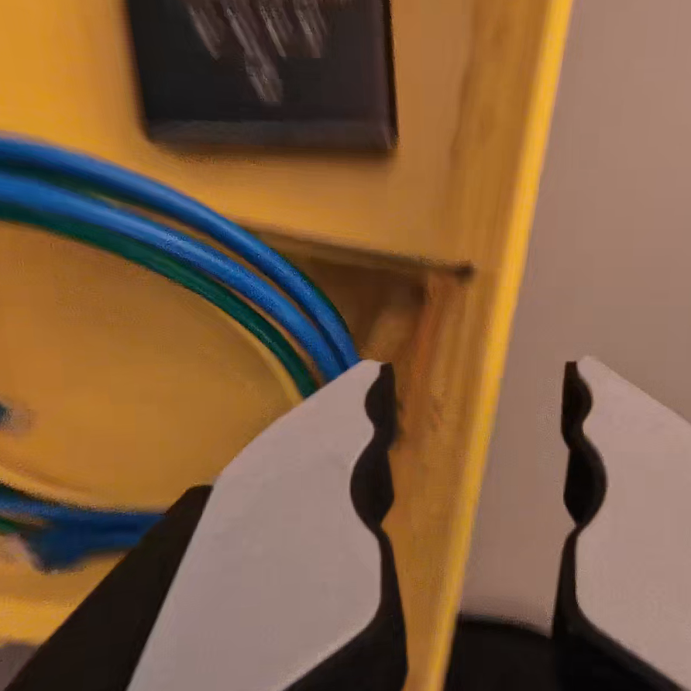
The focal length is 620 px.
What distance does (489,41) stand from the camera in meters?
0.206

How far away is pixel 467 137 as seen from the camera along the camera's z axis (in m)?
0.224

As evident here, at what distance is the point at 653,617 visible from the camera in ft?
0.210

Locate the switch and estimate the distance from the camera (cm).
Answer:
[262,36], 22.4 cm

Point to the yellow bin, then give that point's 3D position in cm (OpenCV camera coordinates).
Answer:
[484,301], at (3.7, -1.1, 16.1)

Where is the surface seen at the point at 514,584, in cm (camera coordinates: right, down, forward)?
(7.8, 11.1, 26.8)

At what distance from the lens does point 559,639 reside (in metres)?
0.070

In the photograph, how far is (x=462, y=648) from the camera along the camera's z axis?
259 millimetres

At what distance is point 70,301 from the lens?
0.890ft

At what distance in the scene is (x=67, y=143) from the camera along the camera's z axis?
0.864 feet

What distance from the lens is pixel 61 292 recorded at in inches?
10.67

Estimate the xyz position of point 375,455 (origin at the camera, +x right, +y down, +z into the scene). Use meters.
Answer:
(0.006, 0.018, 0.101)
